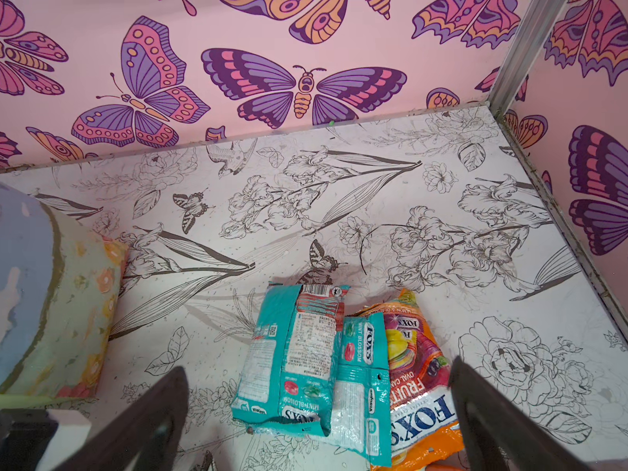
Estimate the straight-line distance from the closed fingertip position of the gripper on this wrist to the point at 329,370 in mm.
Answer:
197

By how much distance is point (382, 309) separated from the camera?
327mm

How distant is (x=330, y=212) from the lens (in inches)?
17.71

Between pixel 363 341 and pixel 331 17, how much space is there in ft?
1.52

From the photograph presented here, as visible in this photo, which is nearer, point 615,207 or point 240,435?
point 240,435

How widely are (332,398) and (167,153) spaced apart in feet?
1.81

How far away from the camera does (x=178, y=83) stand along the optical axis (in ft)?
1.63

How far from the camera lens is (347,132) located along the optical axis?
53.3 cm

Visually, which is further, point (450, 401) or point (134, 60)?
point (134, 60)

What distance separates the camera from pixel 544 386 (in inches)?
11.95

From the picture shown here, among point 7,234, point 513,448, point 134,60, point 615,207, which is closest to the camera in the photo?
point 513,448

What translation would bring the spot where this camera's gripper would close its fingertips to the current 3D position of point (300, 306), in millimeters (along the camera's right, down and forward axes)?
(-16, 29, 216)

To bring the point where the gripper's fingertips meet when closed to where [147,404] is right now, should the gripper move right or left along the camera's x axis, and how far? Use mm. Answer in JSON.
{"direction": "left", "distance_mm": 47}

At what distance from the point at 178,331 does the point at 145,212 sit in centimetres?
23.8

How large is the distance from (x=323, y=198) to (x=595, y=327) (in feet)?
1.30

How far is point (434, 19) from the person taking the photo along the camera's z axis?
434mm

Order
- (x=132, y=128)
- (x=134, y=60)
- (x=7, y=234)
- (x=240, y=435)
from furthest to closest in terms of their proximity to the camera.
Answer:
(x=132, y=128)
(x=134, y=60)
(x=240, y=435)
(x=7, y=234)

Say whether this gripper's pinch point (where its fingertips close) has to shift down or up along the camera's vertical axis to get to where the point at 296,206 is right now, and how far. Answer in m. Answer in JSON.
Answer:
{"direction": "up", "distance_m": 0.096}

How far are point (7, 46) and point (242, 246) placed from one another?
495 mm

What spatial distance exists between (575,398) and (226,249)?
481 mm

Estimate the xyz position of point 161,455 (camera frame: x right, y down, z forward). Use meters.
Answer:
(-0.046, 0.063, 0.083)

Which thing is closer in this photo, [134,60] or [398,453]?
[398,453]

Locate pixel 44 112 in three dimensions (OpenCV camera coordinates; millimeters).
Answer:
(-538, -230, 533)

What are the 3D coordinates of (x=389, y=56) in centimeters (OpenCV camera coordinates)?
(13.9, -30.9, 48.0)

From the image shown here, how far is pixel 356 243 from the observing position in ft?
1.37

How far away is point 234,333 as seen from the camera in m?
0.37

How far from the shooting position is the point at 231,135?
59.7 cm
